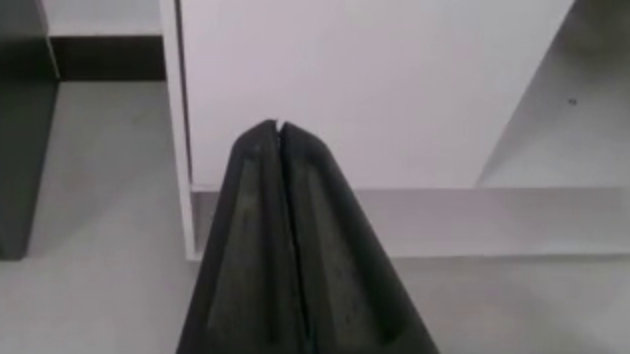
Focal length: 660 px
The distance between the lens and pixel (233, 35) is 38.6cm.
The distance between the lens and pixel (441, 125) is 47.0cm.
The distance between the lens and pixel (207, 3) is 36.5cm.
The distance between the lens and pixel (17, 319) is 56.3cm.
